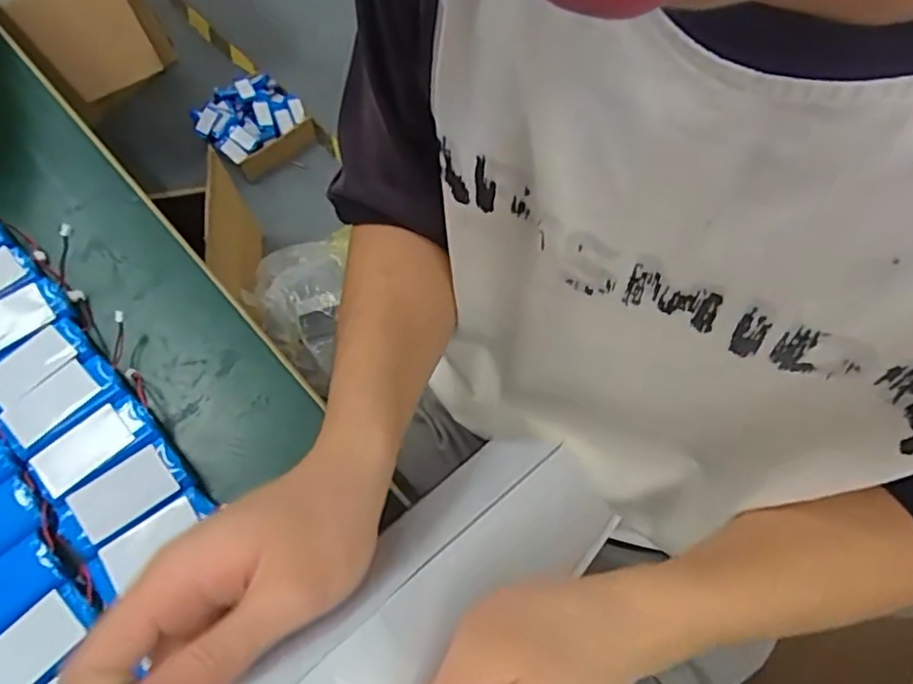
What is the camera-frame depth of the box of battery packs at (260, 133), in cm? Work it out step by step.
Edges: (218, 87), (289, 160)
Actual size across the view ≈ 23.4 cm
Apparent size = √((289 - 218)² + (160 - 87)²) = 102 px
Focal length ≈ 610 px
Depth = focal length × actual size / apparent size = 610 × 23.4 / 102 = 139.9 cm
